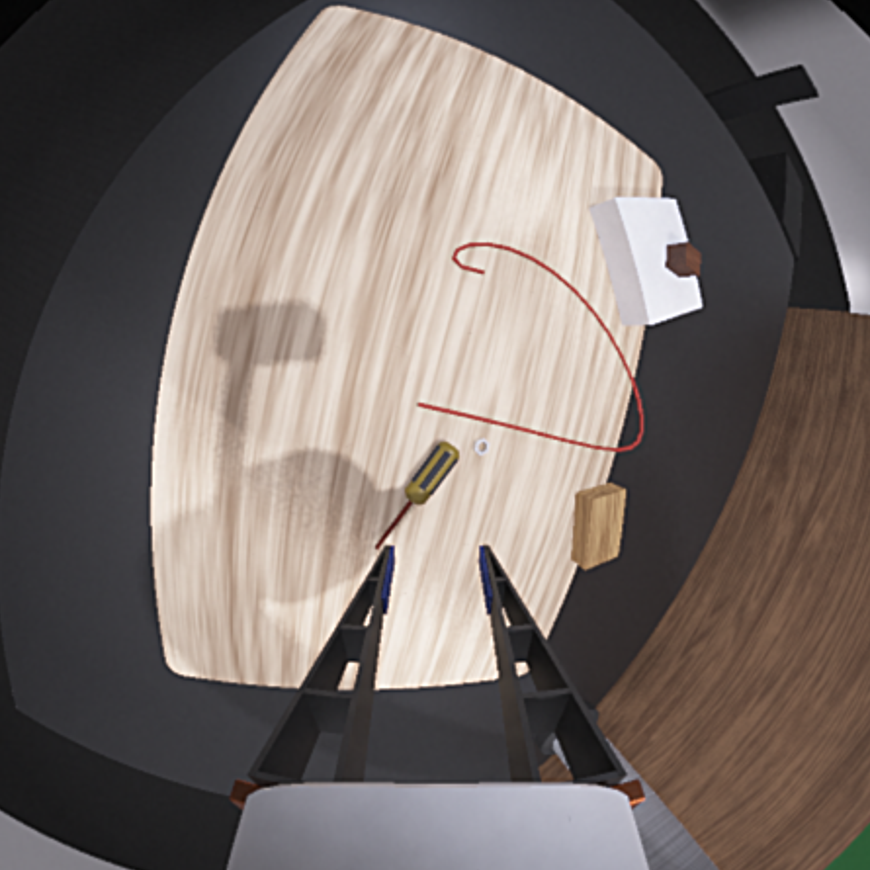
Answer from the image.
Question: what's the forward distance to the block near (597, 524) from the fingertips along the approach axis
Tell me briefly.
Answer: Around 10.8 centimetres forward.

Question: Which way should you move, and how far in each direction, so you point directly at the box near (642, 259)? Tell me briefly.
Answer: 14.8 centimetres right and 15.2 centimetres up, roughly.

Question: How far in front of the tool tip does the spot at (337, 479) sit along the gripper's pointing direction, ignoring sideways offset? Answer in a sentence.
Answer: I'd say 6.8 centimetres.

Question: To get my fingers lined up with the block near (597, 524), which way and how far do I move sideways? Answer in a sentence.
Answer: My estimate is 12.5 centimetres right.

Question: how far is the spot at (202, 616) away from the gripper tips
Tell me briefly.
Answer: 17.9 centimetres away.

Question: Going 8 centimetres along the direction the fingers point: short of the box near (642, 259) still? (Y/N)
Answer: Y

Question: What distance lies between the cube near (683, 261) and the tips of the gripper? Tell me briefly.
Answer: My estimate: 26.7 centimetres.

Question: How far left or right of the fingertips is the screwdriver near (427, 481)? Tell me briefly.
Answer: 0.6 centimetres left or so.

